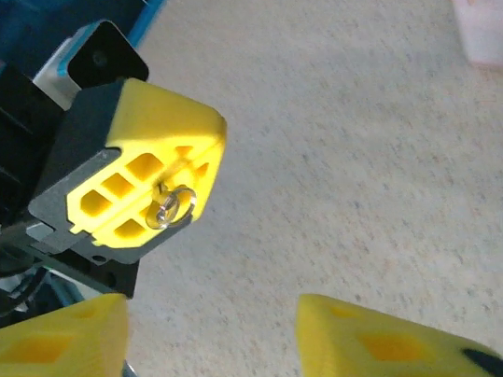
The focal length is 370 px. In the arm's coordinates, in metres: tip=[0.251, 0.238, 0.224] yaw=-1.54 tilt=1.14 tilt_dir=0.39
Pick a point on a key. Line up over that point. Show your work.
Key: pixel (170, 205)
Going straight down, the gripper lands at: (413, 364)
Offset right in the picture ≈ -0.025 m
Offset up in the picture ≈ 0.042 m
Picture right, in the arm's axes = (cos(yaw), sin(yaw)) = (cos(-1.54), sin(-1.54)) = (0.031, -1.000)
Picture up, in the arm's axes = (-sin(yaw), cos(yaw)) = (1.000, 0.031)
Move = offset right · picture right + offset up · picture up = -0.025 · (0.031, -1.000) + 0.042 · (1.000, 0.031) = (0.041, 0.026) m
Target = tip + move = (0.251, 0.238) + (0.041, 0.026) = (0.292, 0.264) m
Length of the move = √(0.041² + 0.026²) = 0.049 m
Already lined up (within 0.02 m)? 0.049 ≥ 0.02, so no
